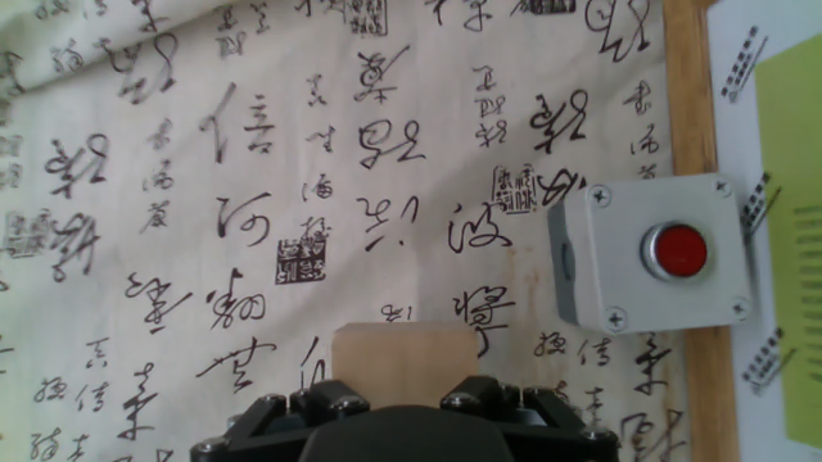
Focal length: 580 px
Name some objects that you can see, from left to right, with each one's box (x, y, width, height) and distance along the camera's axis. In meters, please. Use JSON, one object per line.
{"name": "white paper", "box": [0, 0, 690, 461], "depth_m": 0.358}
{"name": "white paper", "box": [708, 0, 114, 462], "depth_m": 0.311}
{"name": "green paper", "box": [755, 35, 67, 414], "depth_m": 0.288}

